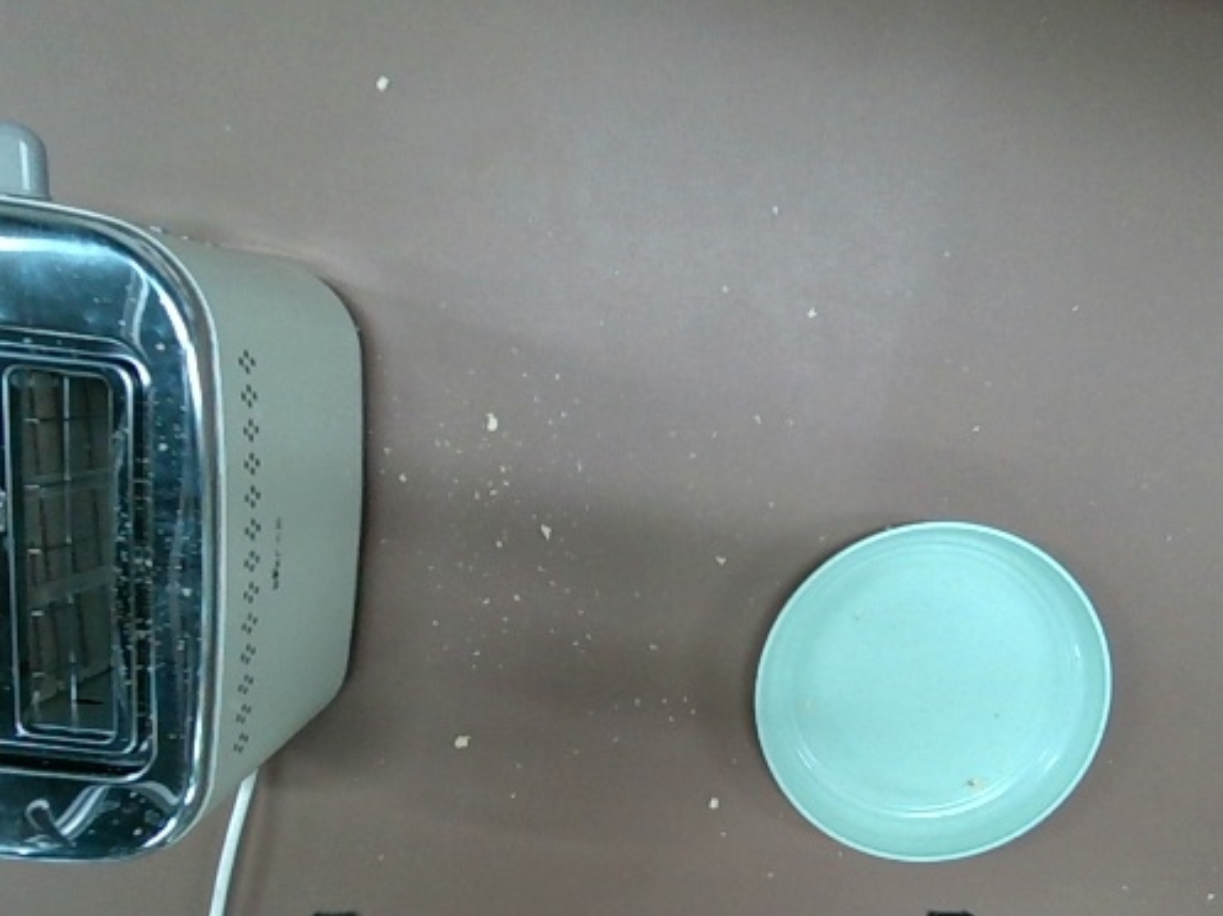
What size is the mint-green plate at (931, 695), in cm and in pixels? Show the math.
Actual span ≈ 19.9 cm
Edge pixels: (756, 691), (1111, 691)
Span in the image = 1111 - 756 = 355 px
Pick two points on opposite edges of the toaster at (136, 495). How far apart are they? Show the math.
Actual span ≈ 23.4 cm
Edge pixels: (136, 227), (136, 853)
Span in the image = 853 - 227 = 626 px
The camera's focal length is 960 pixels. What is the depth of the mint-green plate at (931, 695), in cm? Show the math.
Depth = focal length * actual span / span in the image = 960 * 19.9 / 355 = 53.8 cm
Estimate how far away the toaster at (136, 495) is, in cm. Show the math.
Depth = focal length * actual span / span in the image = 960 * 23.4 / 626 = 35.9 cm
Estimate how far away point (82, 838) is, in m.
0.366
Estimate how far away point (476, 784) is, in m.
0.559
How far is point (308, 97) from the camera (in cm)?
48.0
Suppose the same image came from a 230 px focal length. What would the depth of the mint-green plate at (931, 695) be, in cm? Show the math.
Depth = focal length * actual span / span in the image = 230 * 19.9 / 355 = 12.9 cm
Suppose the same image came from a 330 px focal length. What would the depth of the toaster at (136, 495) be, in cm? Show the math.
Depth = focal length * actual span / span in the image = 330 * 23.4 / 626 = 12.3 cm
